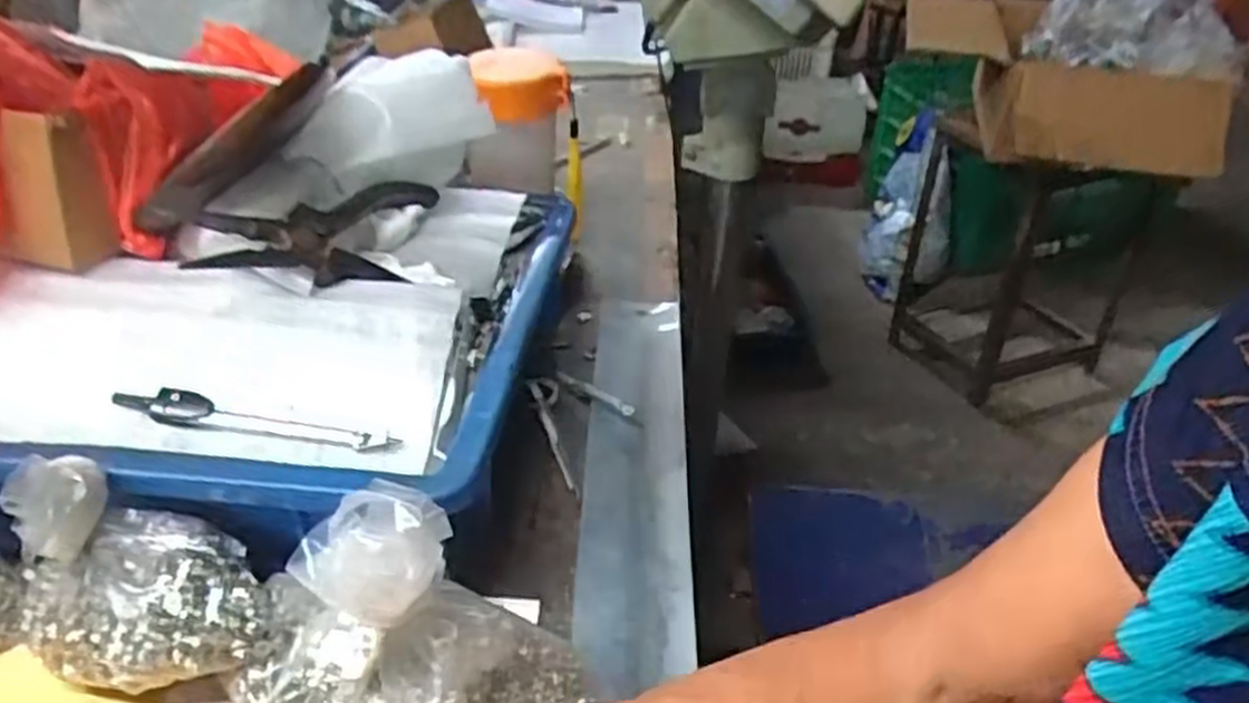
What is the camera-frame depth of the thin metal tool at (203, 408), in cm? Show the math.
Edge pixels: (111, 399), (403, 441)
Real size across the line of sight ≈ 12.1 cm
Size in the image = √((403 − 111)² + (441 − 399)²) = 295 px
Focal length ≈ 880 px
Depth = focal length × real size / size in the image = 880 × 12.1 / 295 = 36.1 cm
